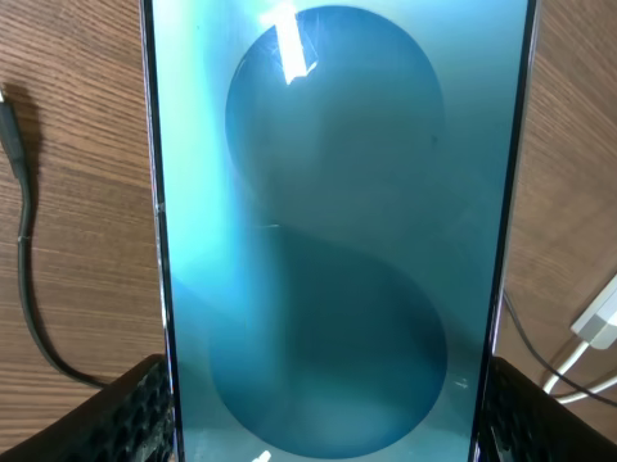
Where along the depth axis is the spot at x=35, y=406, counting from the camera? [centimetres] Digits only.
25.1
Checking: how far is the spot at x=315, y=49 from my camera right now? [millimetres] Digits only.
71
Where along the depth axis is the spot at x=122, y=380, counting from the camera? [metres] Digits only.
0.079
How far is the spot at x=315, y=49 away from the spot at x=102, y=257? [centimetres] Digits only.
18.6
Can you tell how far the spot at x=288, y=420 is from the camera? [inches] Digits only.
3.5
